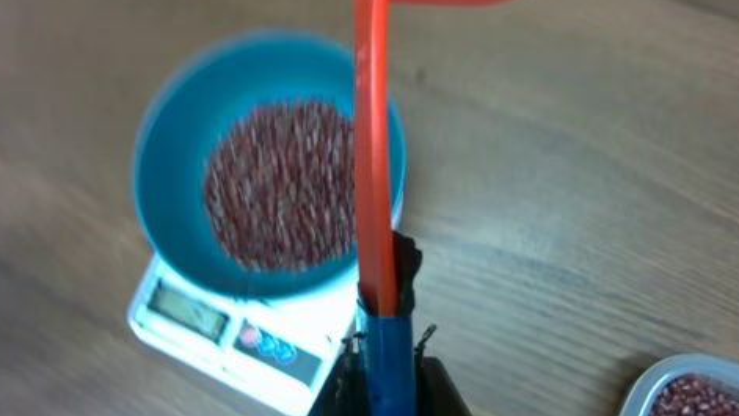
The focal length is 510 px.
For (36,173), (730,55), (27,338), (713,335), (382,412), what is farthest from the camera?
(36,173)

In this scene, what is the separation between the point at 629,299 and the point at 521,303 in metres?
0.080

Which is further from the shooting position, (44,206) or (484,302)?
(44,206)

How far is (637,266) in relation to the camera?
0.368 metres

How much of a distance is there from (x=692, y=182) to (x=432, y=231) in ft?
0.674

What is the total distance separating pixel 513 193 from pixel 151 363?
306 mm

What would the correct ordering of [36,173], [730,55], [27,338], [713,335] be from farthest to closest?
[36,173] > [27,338] > [730,55] > [713,335]

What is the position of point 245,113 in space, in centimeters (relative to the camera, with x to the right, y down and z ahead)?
(-8.9, -6.9, 37.5)

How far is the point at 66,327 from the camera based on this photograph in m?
0.415

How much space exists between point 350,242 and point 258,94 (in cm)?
12.6

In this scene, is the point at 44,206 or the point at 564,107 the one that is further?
the point at 44,206

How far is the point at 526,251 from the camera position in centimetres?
38.0

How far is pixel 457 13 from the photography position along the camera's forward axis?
426 mm

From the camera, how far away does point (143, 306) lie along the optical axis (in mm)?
392

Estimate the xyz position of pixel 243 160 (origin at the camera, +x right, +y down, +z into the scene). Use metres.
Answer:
(-0.087, -0.033, 0.364)

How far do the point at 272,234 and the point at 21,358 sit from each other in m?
0.233

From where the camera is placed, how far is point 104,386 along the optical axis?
0.402 metres

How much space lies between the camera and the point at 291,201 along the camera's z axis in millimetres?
355

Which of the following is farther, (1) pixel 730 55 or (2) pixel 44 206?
(2) pixel 44 206

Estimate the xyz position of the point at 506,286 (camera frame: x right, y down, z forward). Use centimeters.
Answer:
(10.3, 5.9, 37.7)

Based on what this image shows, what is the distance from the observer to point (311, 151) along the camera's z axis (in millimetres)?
359

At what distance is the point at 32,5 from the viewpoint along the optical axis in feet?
1.575

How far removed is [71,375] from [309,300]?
0.198 meters
